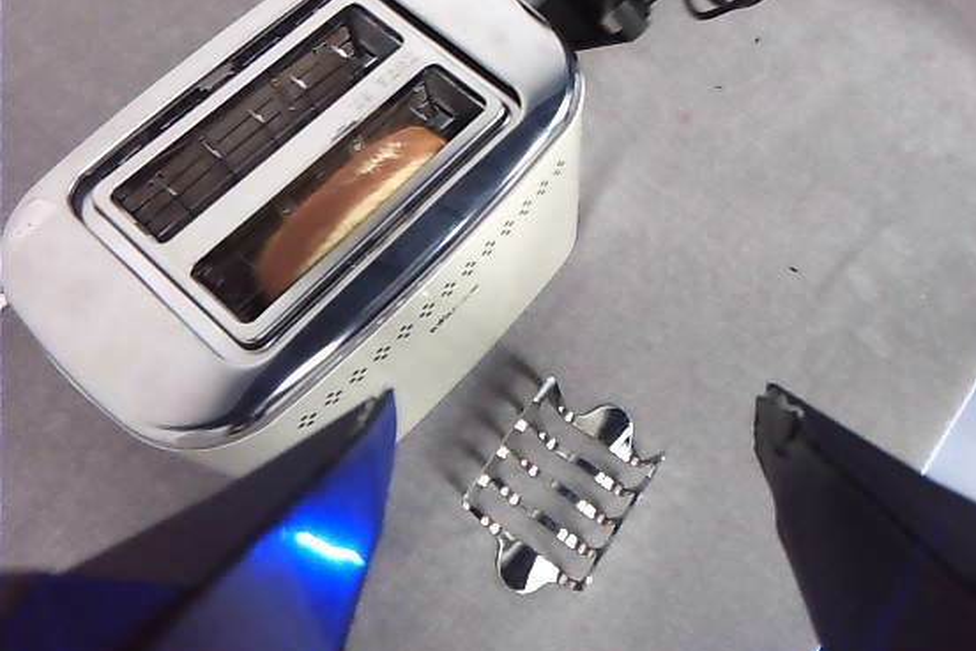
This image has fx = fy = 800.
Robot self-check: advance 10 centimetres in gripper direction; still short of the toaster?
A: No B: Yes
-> B
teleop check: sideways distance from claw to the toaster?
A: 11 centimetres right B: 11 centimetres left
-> B
